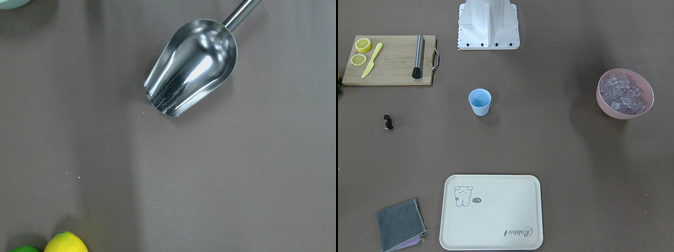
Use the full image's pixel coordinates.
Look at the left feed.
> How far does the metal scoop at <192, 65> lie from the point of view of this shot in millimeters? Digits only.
349
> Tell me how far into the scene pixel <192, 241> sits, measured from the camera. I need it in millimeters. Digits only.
379
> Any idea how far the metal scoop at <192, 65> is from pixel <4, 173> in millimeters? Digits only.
336
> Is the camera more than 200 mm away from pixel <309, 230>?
yes
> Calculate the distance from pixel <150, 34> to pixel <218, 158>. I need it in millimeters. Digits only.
220
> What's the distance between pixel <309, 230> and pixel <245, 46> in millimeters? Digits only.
303
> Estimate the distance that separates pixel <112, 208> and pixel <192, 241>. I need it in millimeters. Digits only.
136
